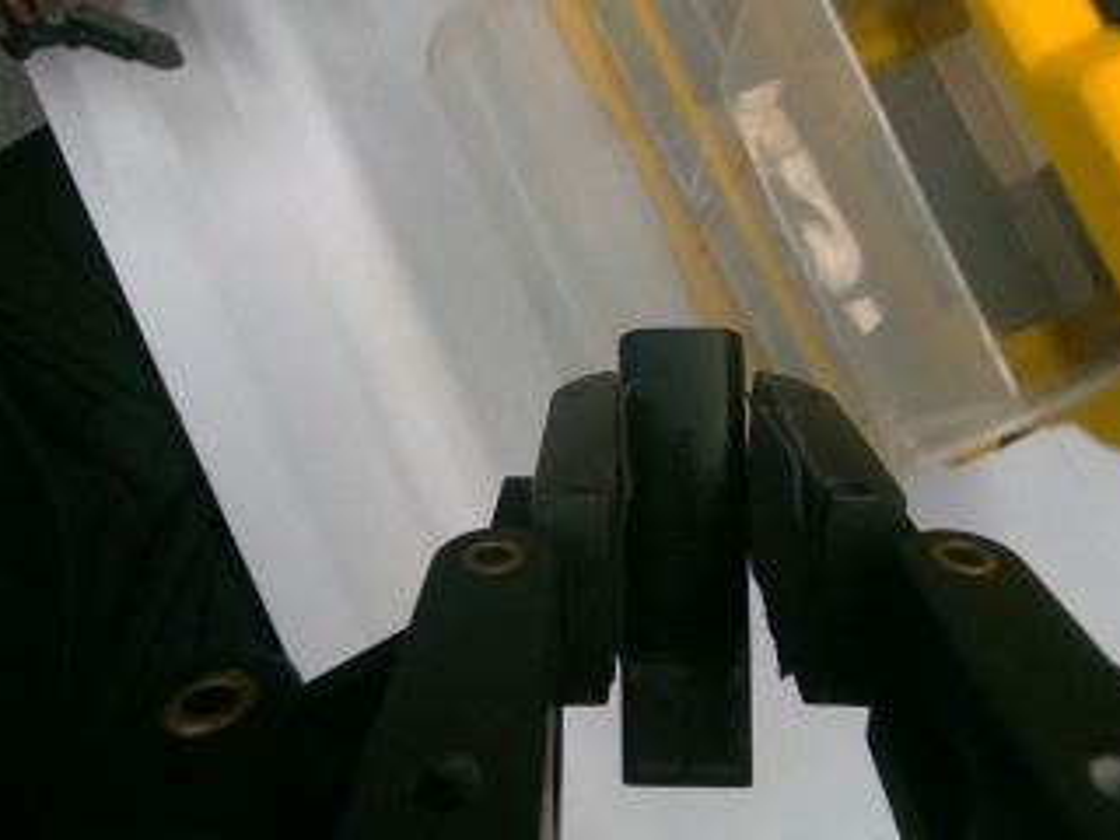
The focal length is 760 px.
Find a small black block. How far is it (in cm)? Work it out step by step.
Pixel: (684, 526)
Endpoints: (686, 330), (686, 785)
Apparent span = 785 - 330 = 455 px
Real span ~ 5.8 cm
Depth = focal length * real span / apparent span = 760 * 5.8 / 455 = 9.7 cm
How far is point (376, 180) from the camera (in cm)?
44.0
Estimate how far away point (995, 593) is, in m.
0.07
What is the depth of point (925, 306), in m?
0.16
